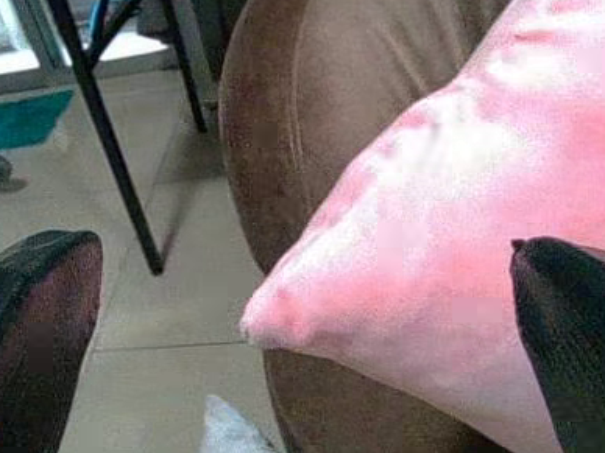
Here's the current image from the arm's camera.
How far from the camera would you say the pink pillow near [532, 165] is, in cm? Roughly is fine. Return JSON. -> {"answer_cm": 25}
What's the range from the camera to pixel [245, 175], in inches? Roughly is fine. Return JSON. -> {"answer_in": 24}
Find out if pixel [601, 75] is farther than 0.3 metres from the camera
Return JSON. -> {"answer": false}
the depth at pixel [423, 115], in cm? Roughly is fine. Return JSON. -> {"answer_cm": 27}
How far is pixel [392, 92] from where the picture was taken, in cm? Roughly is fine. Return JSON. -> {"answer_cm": 66}
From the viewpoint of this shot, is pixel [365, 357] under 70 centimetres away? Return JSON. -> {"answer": true}
